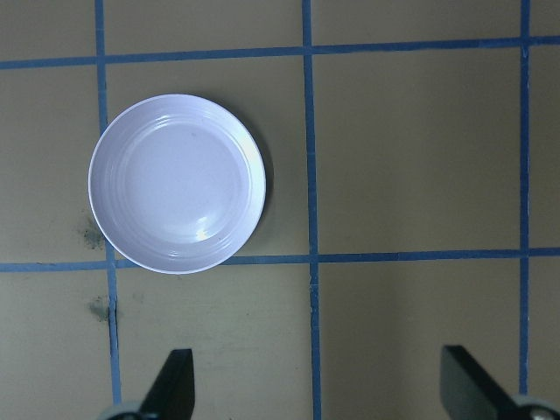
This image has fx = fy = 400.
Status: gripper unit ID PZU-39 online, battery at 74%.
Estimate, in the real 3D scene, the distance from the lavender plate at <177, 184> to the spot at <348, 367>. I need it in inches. Roughly 11.6 inches.
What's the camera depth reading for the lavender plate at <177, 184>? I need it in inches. Roughly 18.7 inches.
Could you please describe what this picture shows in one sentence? An empty, pale lavender round plate rests on a tan surface marked with a grid of dark blue lines, with dark gripper fingers at the bottom edge.
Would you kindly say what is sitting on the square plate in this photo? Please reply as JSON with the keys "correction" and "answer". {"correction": "The plate is round, not square.", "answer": "Nothing is on it; it is empty."}
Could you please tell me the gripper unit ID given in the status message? The gripper unit ID is PZU-39.
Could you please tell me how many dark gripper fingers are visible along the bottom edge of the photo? There are two dark gripper fingers visible.
